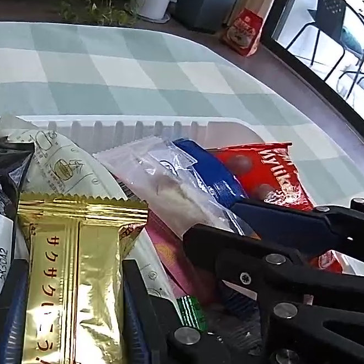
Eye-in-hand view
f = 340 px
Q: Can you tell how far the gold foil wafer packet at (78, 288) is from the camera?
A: Around 4 in.
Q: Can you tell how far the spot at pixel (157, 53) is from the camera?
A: Around 14 in.
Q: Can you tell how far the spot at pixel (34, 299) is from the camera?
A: Around 3 in.
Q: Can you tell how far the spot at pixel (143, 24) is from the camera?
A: Around 73 in.
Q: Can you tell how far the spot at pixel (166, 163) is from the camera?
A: Around 7 in.
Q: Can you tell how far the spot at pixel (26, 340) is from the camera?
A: Around 3 in.
